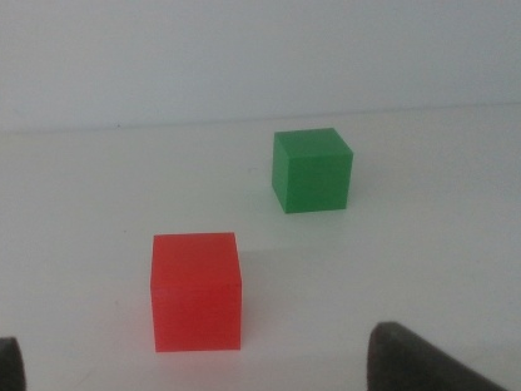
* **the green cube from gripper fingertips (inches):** 12.6
